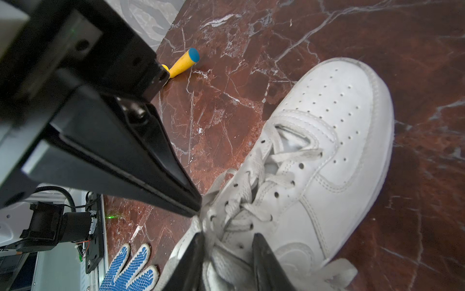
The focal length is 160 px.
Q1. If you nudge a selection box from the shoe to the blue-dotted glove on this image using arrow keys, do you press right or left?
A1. left

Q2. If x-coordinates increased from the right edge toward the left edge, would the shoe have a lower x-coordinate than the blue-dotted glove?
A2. yes

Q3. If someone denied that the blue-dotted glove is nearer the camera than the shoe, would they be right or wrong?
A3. right

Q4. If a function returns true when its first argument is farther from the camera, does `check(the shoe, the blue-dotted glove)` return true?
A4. no

